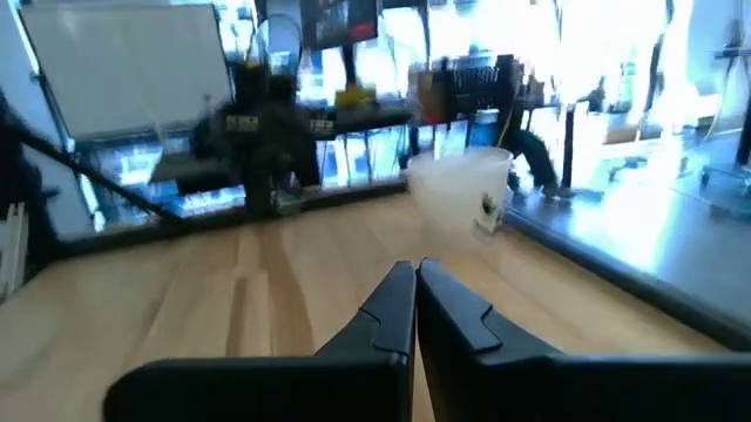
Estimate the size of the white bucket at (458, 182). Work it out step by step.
Actual span ≈ 12.5 cm
Opposite edges: (412, 195), (505, 195)
Apparent span = 505 - 412 = 93 px
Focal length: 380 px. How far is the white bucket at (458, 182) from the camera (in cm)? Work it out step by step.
Depth = focal length · actual span / apparent span = 380 · 12.5 / 93 = 51.1 cm
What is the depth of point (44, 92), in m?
2.53
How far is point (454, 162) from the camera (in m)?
0.61
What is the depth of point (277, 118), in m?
0.55
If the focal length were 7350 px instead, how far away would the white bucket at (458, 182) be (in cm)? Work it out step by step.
Depth = focal length · actual span / apparent span = 7350 · 12.5 / 93 = 987.9 cm
